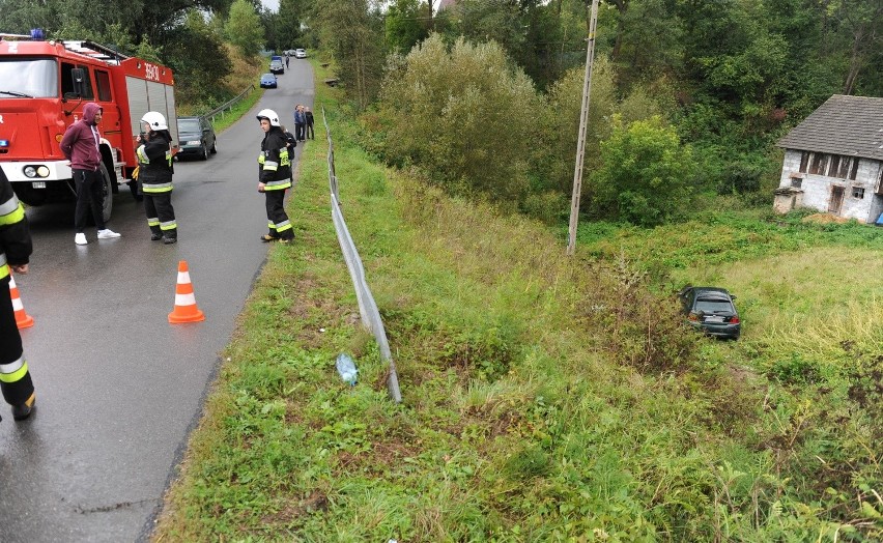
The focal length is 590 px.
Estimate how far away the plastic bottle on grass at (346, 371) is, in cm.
522.7
